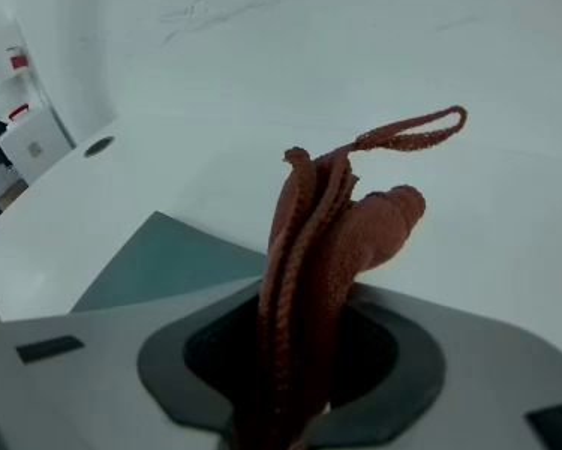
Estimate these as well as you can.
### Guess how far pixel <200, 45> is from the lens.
23.0 centimeters

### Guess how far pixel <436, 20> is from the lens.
11.3 centimeters

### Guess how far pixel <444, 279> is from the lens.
13.0 centimeters

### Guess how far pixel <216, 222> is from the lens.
19.8 centimeters

